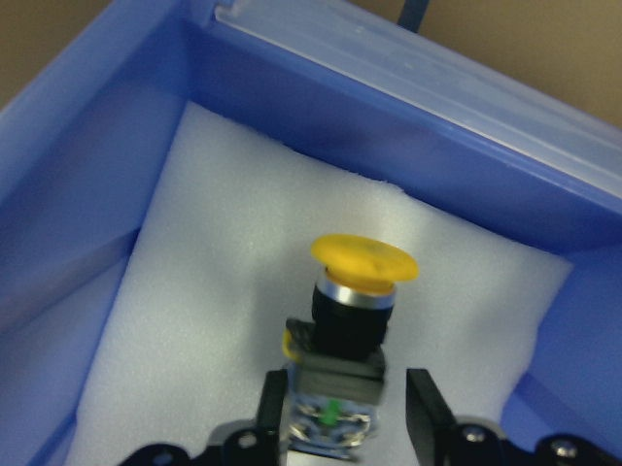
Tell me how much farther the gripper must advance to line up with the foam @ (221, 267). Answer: Roughly 2.5 centimetres
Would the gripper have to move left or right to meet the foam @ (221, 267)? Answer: Left
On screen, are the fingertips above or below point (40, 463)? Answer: Above
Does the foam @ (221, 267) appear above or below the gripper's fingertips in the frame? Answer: Above
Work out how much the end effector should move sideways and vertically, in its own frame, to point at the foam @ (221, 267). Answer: Left by 4.9 centimetres; up by 4.1 centimetres
